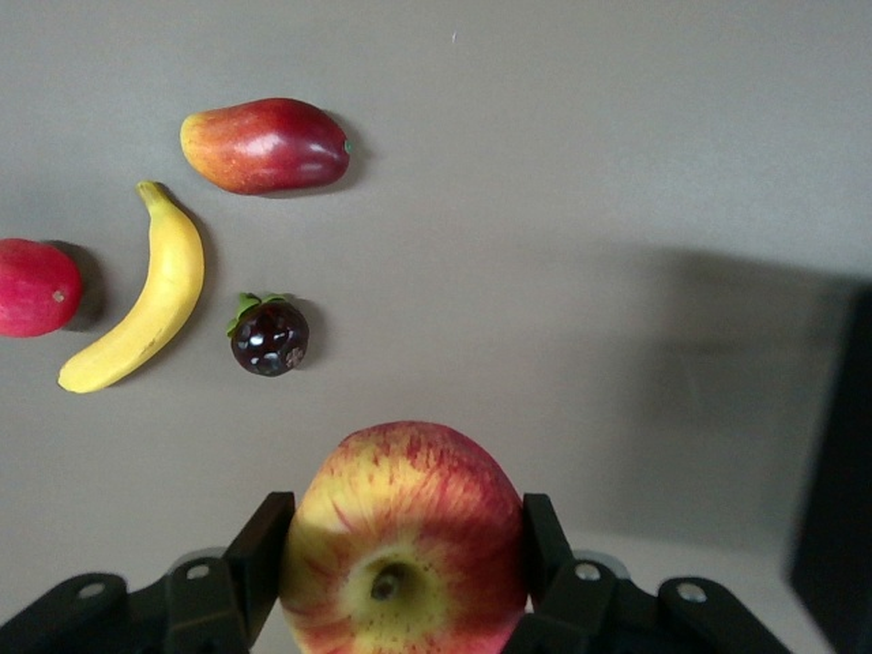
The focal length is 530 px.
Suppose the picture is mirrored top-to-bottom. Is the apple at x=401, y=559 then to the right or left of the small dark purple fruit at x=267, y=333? right
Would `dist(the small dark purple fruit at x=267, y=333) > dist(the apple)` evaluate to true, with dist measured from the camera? yes
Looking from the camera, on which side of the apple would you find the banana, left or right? left
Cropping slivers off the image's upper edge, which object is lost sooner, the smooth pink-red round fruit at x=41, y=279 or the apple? the smooth pink-red round fruit
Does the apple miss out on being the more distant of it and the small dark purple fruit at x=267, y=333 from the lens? yes
